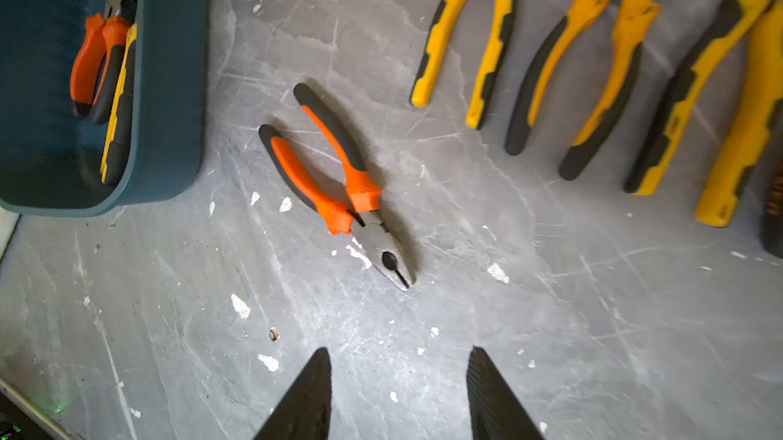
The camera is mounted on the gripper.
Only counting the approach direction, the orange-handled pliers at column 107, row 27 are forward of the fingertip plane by 229 mm.
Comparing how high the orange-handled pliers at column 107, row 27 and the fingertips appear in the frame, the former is higher.
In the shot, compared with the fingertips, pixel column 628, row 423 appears lower.
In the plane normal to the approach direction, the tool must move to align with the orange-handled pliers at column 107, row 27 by 245 mm to the left and 83 mm up.
